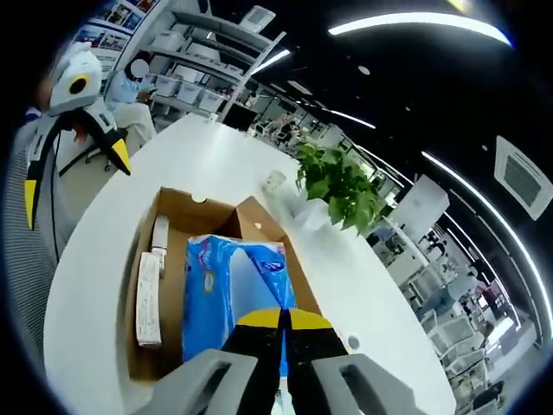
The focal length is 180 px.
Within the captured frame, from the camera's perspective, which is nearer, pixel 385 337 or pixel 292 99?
pixel 385 337

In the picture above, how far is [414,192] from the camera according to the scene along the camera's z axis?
13.654 feet

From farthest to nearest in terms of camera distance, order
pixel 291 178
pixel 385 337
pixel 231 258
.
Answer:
pixel 291 178, pixel 385 337, pixel 231 258

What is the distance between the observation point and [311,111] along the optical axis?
231.40 inches

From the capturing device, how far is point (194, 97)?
1682 mm

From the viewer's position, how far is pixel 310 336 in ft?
0.223

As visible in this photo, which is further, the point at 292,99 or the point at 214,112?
the point at 292,99

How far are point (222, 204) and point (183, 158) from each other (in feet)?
1.210

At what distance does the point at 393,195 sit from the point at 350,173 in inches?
219.34

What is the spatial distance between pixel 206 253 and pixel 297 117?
6737 millimetres

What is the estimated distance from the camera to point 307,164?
2.011ft

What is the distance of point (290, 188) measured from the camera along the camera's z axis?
3.077 ft

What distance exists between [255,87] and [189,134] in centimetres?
636.5

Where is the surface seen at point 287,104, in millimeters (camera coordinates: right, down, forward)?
(364, -3763, 5887)

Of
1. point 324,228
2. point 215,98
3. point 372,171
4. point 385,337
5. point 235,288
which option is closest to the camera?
point 235,288

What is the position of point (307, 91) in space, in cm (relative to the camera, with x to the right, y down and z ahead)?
(95.1, -379.9, 501.6)

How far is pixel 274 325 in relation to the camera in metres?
0.077

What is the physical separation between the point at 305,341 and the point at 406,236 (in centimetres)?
380.7

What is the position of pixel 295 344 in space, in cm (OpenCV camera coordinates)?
(0.8, 5.9, 6.2)

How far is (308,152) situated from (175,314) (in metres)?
0.592

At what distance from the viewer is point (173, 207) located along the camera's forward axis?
29.7 cm

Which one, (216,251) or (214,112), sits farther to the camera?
(214,112)

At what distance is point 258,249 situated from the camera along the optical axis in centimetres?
15.8
